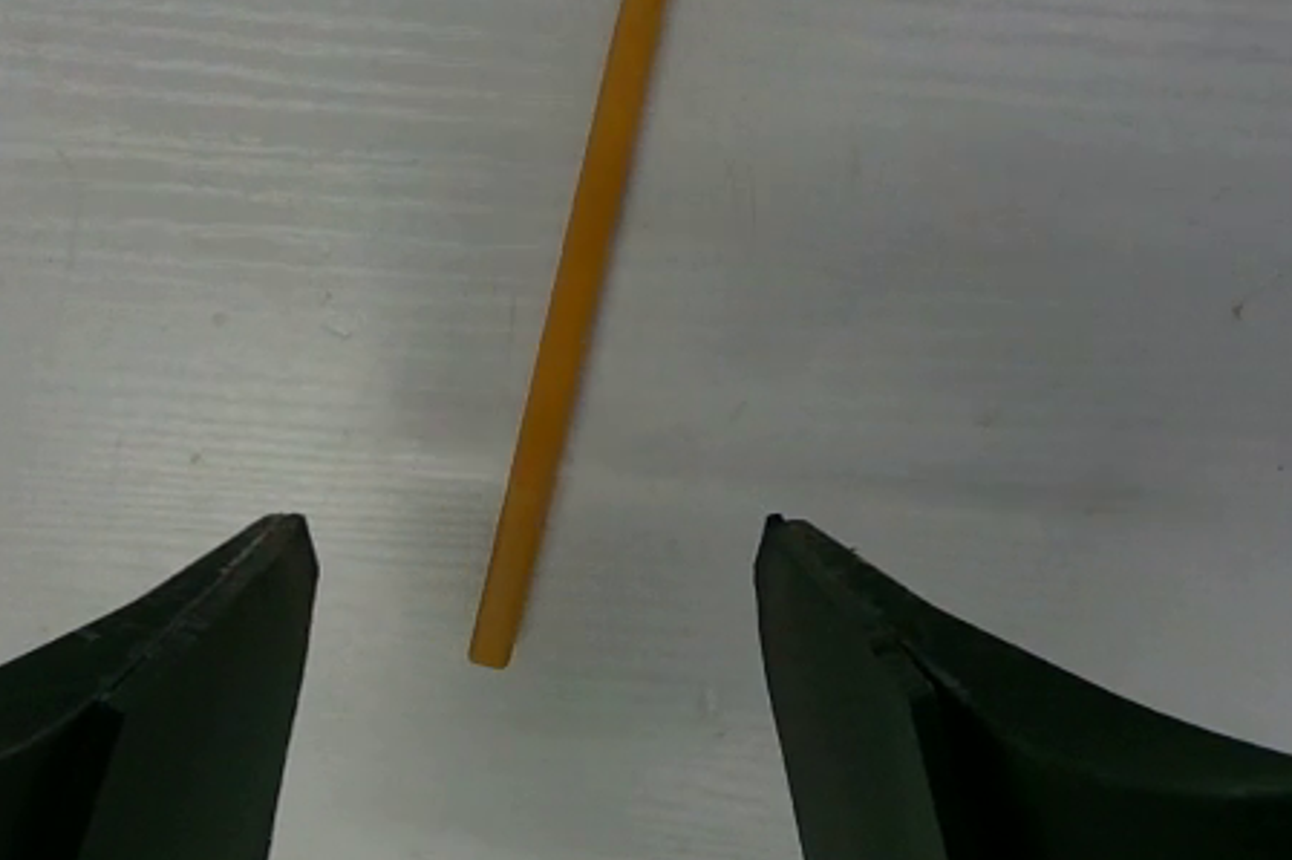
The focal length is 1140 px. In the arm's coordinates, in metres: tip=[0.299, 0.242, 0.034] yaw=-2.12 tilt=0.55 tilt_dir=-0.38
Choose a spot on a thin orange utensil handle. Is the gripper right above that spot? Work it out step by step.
Thin orange utensil handle: pixel (560, 359)
Spot straight below the gripper: (550, 467)
Gap right in the image ≈ 0.002 m
Gap up in the image ≈ 0.018 m
Image right, in the arm's axes = (cos(yaw), sin(yaw)) = (cos(-2.12), sin(-2.12)) = (-0.522, -0.853)
Image up, in the arm's axes = (-sin(yaw), cos(yaw)) = (0.853, -0.522)
Move = gap right · image right + gap up · image up = 0.002 · (-0.522, -0.853) + 0.018 · (0.853, -0.522) = (0.014, -0.011) m
New position = tip + move = (0.299, 0.242) + (0.014, -0.011) = (0.313, 0.231) m
Length of the move = √(0.014² + (-0.011)²) = 0.018 m
Lined up (within 0.02 m)? 0.018 < 0.02, so yes
